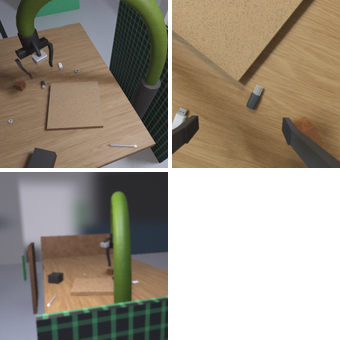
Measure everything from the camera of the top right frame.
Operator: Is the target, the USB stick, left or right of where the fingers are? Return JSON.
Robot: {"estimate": "left"}
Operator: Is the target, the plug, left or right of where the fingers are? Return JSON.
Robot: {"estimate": "right"}
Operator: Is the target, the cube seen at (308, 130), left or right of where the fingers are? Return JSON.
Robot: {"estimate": "right"}
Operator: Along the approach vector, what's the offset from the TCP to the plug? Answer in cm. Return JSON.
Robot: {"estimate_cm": 6.1}
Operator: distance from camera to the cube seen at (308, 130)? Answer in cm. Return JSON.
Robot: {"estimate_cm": 18.0}
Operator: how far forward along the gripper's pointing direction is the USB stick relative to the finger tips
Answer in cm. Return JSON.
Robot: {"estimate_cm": 6.7}
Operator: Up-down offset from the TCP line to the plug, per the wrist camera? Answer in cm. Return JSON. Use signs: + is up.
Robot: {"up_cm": 1.1}
